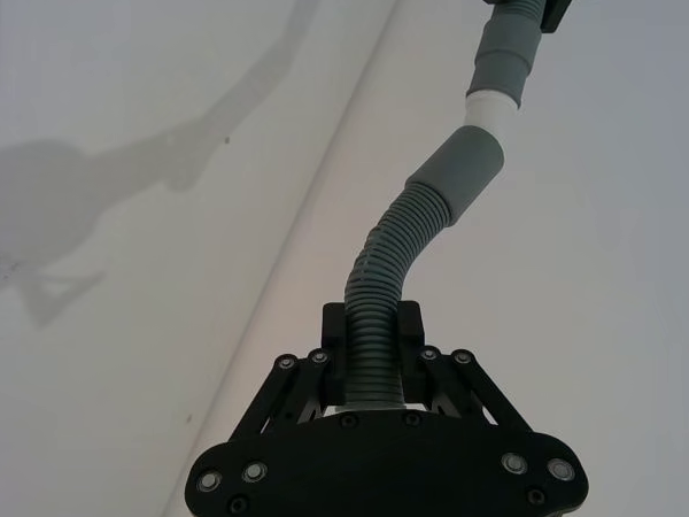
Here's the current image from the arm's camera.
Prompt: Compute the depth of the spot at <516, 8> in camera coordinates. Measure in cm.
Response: 19.3 cm

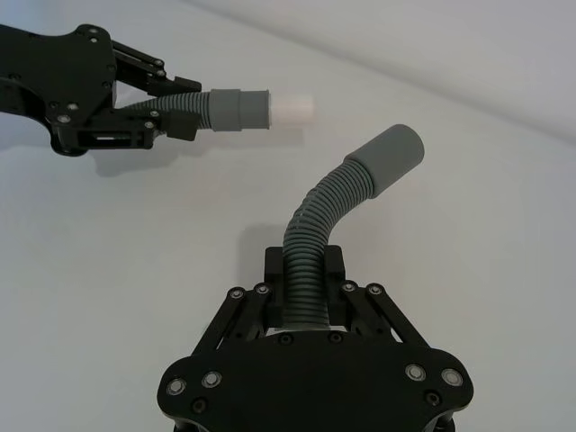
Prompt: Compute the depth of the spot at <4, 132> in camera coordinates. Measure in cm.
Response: 25.1 cm

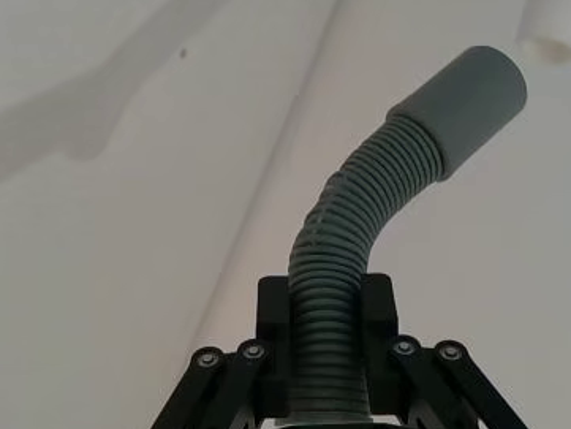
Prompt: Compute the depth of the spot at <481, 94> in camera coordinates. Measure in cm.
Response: 17.9 cm

